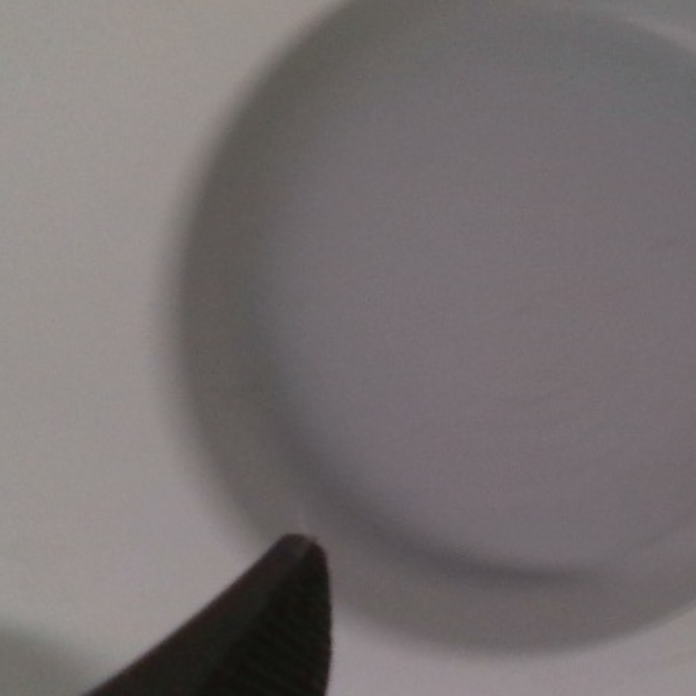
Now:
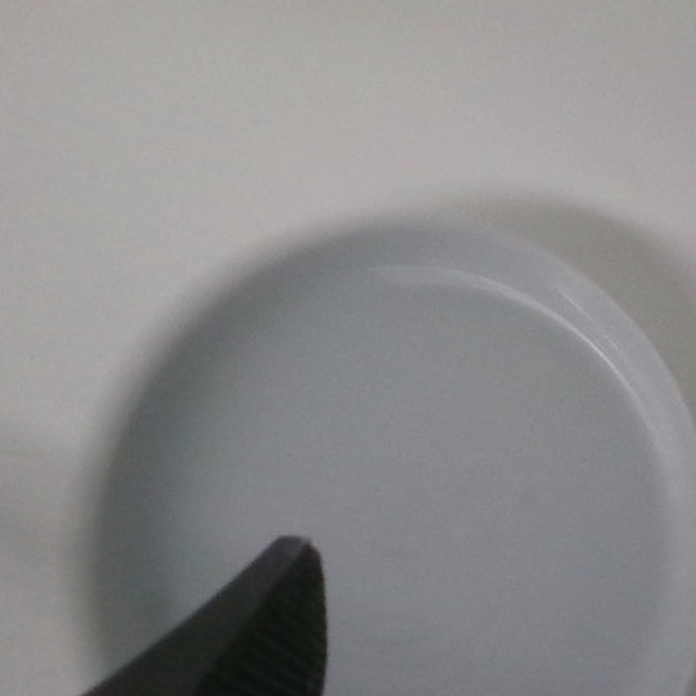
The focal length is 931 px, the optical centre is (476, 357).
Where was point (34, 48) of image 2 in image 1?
out of view
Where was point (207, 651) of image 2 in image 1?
on the gripper
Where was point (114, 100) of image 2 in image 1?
out of view
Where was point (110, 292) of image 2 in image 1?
out of view
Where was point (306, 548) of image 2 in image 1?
on the gripper
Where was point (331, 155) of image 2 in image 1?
out of view
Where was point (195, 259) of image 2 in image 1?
out of view
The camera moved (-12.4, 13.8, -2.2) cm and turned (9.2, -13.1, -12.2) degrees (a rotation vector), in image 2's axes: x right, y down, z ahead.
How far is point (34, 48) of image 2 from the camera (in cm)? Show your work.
Match in image 1: out of view, so can't triangulate
Depth ≈ 37.1 cm
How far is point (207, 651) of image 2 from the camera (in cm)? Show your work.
Match in image 1: it moves with the camera, so can't triangulate
Depth ≈ 8.6 cm
